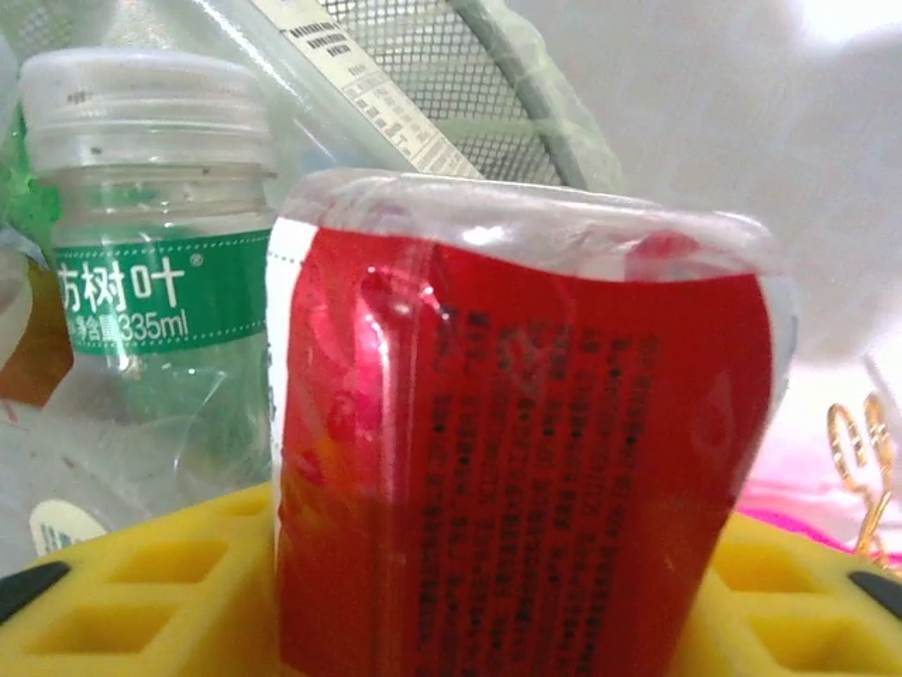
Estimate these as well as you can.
Would a hand coming straight in from the left edge of the frame pass the white barcode label at (x=302, y=20)'s horizontal position before reaching the white cap at (x=102, y=106)'s?
A) no B) yes
A) no
To find the white barcode label at (x=302, y=20) in a copy of this photo rotated 180 degrees, should you look on the left or right?
A) right B) left
A) right
